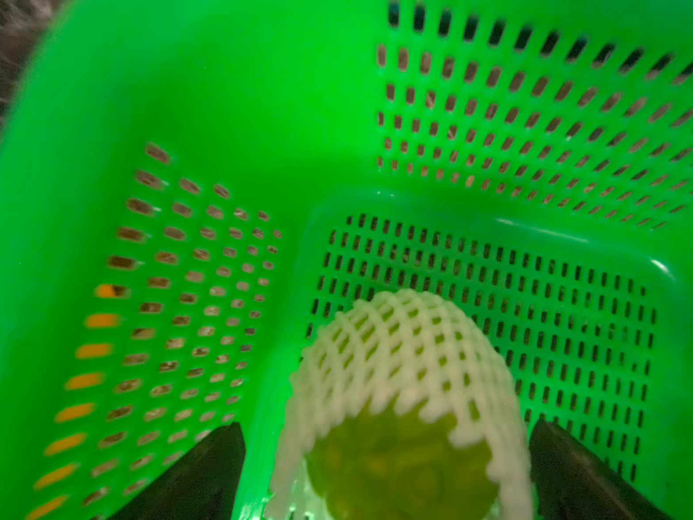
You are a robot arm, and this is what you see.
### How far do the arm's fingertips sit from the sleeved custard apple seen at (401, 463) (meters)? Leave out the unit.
0.029

